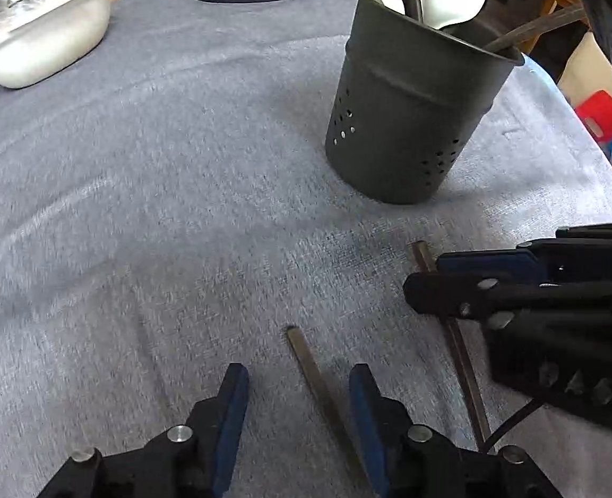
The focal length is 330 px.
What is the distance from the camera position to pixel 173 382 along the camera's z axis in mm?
113

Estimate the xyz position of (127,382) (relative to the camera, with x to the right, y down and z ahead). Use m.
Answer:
(-0.072, 0.052, 0.109)

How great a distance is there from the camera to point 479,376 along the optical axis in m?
0.130

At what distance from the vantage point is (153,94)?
0.202 metres

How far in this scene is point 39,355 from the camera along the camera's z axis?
0.106 meters

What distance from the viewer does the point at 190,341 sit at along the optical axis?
12.2cm

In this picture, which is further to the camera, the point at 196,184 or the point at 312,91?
the point at 312,91

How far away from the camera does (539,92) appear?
0.306m

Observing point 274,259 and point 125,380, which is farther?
point 274,259

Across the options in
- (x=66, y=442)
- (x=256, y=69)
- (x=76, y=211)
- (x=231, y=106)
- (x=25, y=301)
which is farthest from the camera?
(x=256, y=69)

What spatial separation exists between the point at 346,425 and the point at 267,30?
1.107 feet

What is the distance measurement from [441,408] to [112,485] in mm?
128

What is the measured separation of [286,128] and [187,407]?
163 mm

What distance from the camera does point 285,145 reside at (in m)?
0.184

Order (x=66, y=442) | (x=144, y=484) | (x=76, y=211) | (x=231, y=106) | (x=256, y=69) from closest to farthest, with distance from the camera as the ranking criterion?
(x=144, y=484), (x=66, y=442), (x=76, y=211), (x=231, y=106), (x=256, y=69)

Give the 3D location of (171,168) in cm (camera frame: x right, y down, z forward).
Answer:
(-7.4, -4.6, 16.6)

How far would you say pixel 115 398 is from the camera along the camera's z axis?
10.5 centimetres

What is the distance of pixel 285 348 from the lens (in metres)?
0.126

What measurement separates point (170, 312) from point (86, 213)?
0.258ft

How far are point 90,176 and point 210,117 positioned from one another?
0.273 ft

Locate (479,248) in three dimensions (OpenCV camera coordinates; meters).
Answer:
(0.099, -0.003, 0.167)

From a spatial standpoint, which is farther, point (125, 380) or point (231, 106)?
point (231, 106)
